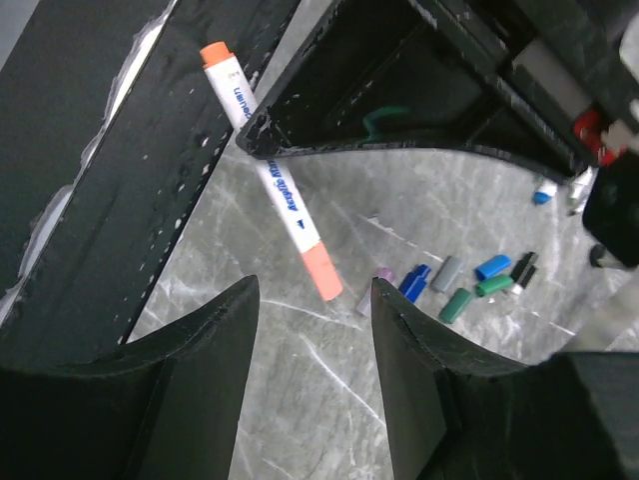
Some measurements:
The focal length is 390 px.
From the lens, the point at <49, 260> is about 8.8 in away.
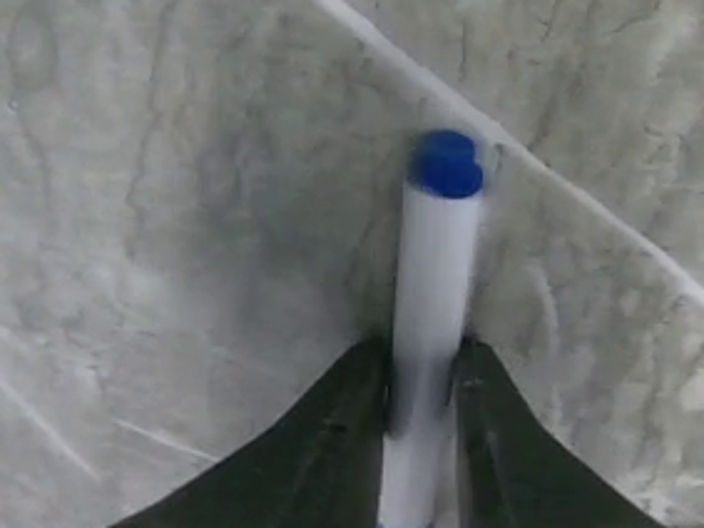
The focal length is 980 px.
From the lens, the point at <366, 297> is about 5.6 in away.
